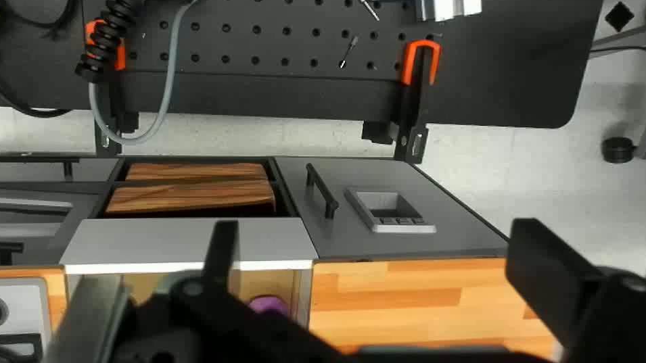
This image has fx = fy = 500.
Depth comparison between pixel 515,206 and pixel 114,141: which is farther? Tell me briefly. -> Pixel 515,206, it's more distant.
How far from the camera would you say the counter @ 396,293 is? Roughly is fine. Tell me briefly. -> Its depth is about 28 inches.
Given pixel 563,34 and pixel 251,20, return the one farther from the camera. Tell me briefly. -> Pixel 563,34 sits farther back.
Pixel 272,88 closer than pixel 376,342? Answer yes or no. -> yes
